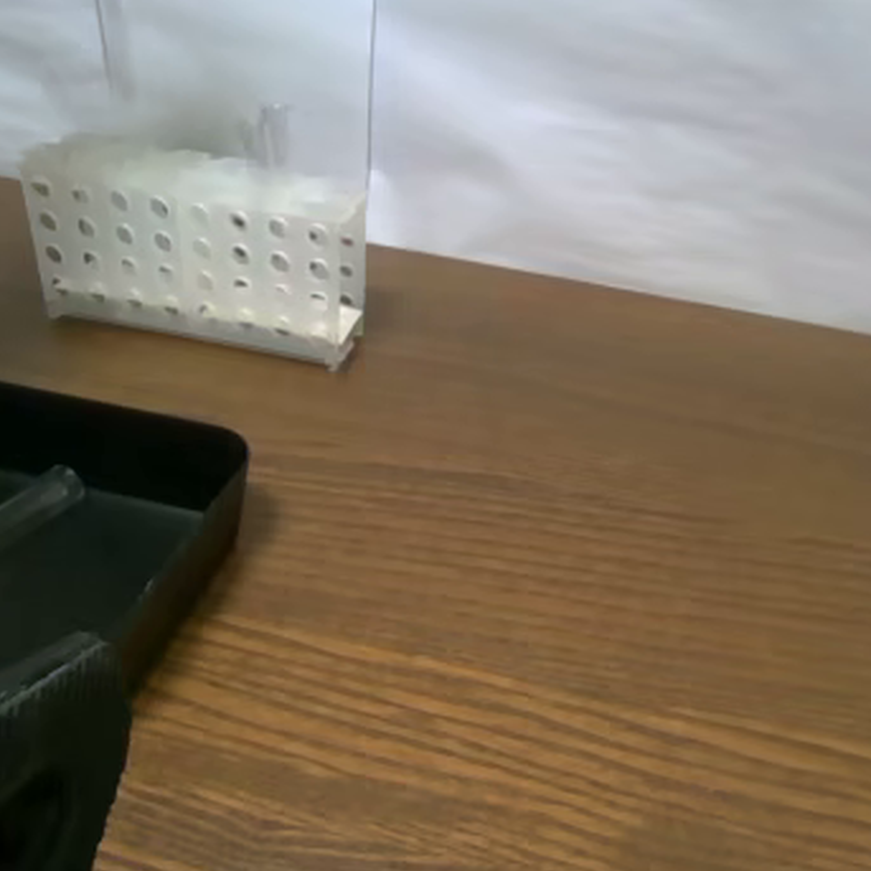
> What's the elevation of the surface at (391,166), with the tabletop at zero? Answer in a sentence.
Its height is 6.6 centimeters.
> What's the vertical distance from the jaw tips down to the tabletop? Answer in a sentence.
The tips are 17.2 centimeters up.
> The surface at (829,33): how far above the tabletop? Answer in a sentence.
It's 19.7 centimeters up.
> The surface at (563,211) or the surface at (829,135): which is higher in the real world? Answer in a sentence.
The surface at (829,135) is higher.
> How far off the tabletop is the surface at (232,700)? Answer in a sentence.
Its height is 0.0 centimeters.
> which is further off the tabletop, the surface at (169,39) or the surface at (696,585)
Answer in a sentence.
It's the surface at (169,39).
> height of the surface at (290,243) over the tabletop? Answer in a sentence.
Its height is 7.0 centimeters.
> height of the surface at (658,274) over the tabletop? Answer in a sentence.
Its height is 1.9 centimeters.
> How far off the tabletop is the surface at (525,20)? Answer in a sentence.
Its height is 17.6 centimeters.
